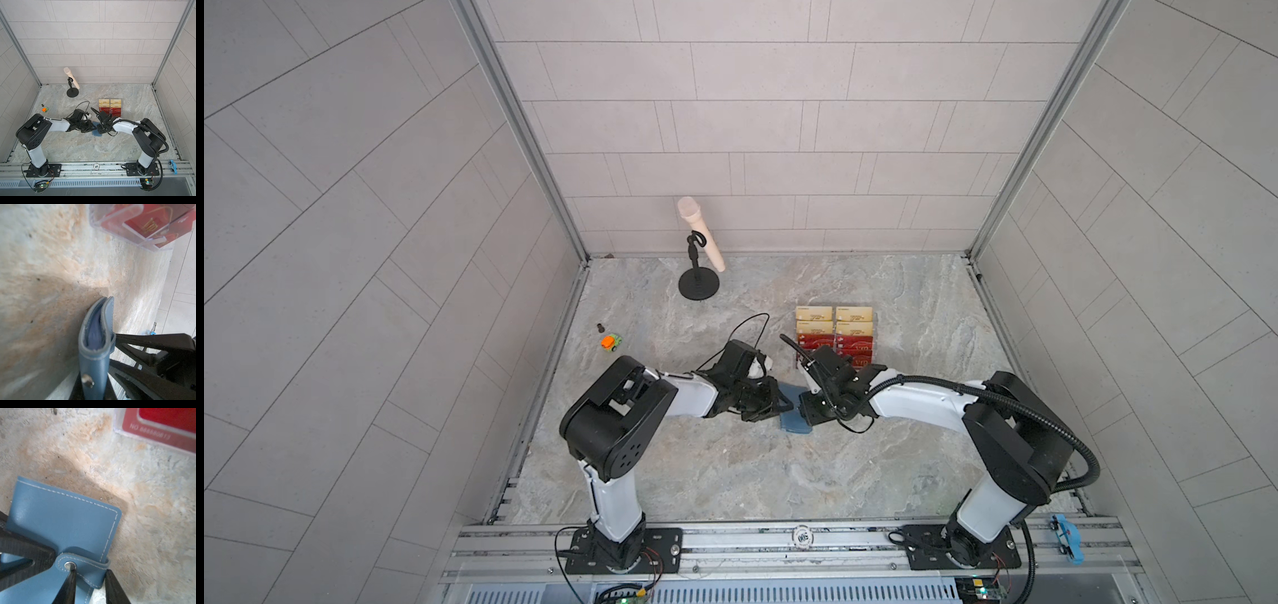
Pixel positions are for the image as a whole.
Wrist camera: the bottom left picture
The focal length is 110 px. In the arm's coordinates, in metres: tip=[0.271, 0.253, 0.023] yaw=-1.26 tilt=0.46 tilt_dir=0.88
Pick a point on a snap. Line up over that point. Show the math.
Snap: at (68, 565)
Going straight down, the gripper lands at: (87, 576)
Error right in the image ≈ -0.012 m
Error up in the image ≈ 0.013 m
Image right, in the arm's axes = (cos(yaw), sin(yaw)) = (cos(-1.26), sin(-1.26)) = (0.306, -0.952)
Image up, in the arm's axes = (-sin(yaw), cos(yaw)) = (0.952, 0.306)
Move = error right × image right + error up × image up = -0.012 × (0.306, -0.952) + 0.013 × (0.952, 0.306) = (0.009, 0.015) m
Target = tip + move = (0.271, 0.253) + (0.009, 0.015) = (0.280, 0.268) m
Distance to move = √(0.009² + 0.015²) = 0.017 m
Lined up before moving (within 0.02 m)? 0.017 < 0.02, so yes
